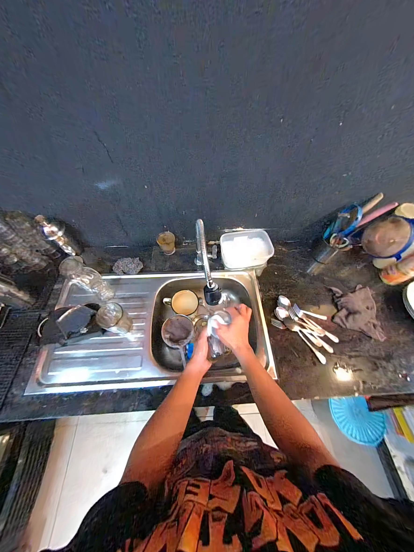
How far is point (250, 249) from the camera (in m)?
0.722
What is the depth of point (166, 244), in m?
0.733
